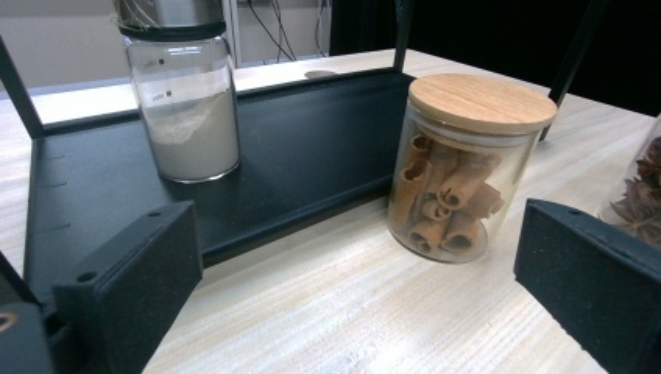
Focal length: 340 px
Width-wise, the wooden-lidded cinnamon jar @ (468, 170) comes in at 7.1 cm.
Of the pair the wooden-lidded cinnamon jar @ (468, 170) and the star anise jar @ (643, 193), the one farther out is the star anise jar.
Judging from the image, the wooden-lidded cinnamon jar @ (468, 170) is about 12.1 cm long.
